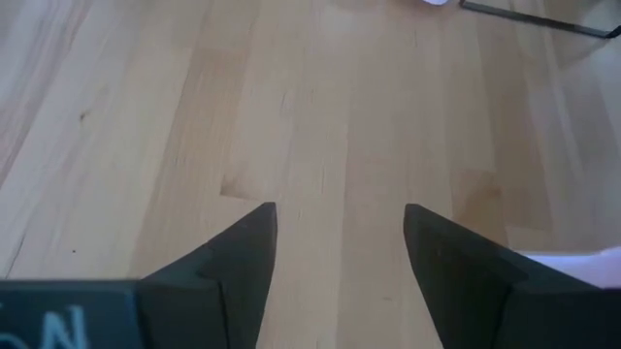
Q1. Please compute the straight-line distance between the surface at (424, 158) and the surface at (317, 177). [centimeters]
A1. 9.7 centimeters

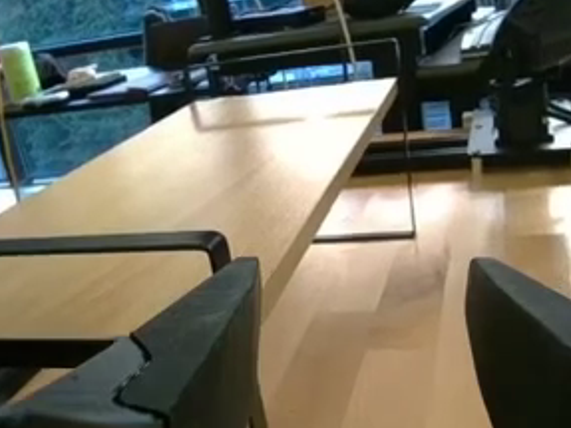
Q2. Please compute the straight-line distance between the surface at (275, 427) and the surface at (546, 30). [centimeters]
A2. 48.0 centimeters

